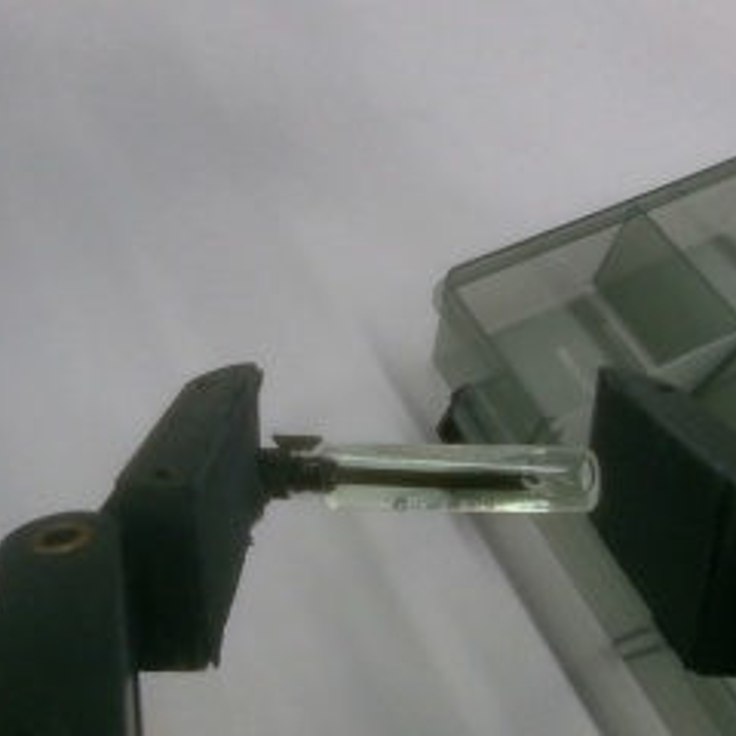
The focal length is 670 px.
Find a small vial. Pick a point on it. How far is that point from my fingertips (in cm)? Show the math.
Where the fingertips would meet: at (416, 406), depth ≈ 11.2 cm
Small vial: at (492, 479), depth ≈ 8.8 cm
Forward = object depth − fingertip depth = 8.8 − 11.2 = -2.4 cm
Right of the fingertips ≈ 0.8 cm
Down from the fingertips ≈ 0.8 cm
Straight-line distance = √(forward² + right² + down²) = √((-2.4)² + 0.8² + 0.8²) = 2.7 cm
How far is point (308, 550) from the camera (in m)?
0.175
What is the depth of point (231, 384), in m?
0.093
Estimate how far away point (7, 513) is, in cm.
17.7
